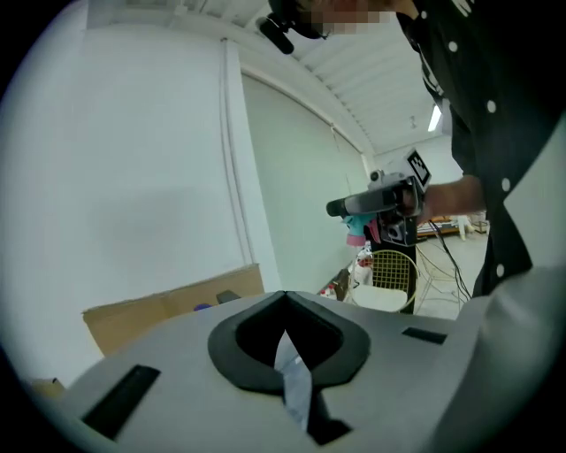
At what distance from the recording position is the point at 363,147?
311.3 cm

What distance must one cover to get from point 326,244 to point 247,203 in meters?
0.977

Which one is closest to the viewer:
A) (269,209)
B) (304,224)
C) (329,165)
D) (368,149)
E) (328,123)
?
(269,209)

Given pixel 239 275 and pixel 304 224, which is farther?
pixel 304 224

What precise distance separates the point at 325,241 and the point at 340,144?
188.8cm

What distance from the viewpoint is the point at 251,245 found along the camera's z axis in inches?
19.98

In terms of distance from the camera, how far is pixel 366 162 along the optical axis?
3197 millimetres

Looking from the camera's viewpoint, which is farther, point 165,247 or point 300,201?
point 300,201

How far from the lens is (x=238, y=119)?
546 millimetres

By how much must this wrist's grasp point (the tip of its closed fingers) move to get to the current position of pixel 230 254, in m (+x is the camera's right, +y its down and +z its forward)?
(-0.205, 0.057, 0.362)

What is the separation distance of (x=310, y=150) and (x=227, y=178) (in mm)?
1194

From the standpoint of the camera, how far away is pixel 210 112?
0.473m

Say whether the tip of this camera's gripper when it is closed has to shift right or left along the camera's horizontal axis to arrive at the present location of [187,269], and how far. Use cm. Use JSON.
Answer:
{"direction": "left", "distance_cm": 32.0}

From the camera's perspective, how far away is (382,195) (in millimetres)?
148

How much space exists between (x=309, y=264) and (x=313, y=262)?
0.207 ft

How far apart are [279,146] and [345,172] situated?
1.359 meters

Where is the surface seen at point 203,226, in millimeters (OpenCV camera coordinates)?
(-277, 4, 426)

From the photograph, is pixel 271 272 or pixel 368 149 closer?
pixel 271 272

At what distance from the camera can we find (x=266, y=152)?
0.929 meters

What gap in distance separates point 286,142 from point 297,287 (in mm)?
1236

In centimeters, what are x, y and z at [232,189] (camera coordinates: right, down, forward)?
(-20.2, -13.9, 50.0)

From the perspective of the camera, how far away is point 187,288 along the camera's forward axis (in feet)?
1.143

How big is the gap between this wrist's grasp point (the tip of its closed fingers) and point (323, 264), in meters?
1.177

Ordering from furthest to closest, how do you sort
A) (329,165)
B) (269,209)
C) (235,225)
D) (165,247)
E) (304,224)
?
(329,165) > (304,224) > (269,209) > (235,225) > (165,247)

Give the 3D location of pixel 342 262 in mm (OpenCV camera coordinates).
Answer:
(692, 437, 1443)

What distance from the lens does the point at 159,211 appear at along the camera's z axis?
334 millimetres

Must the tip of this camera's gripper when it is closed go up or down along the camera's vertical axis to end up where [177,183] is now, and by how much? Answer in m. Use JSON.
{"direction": "up", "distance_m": 0.196}
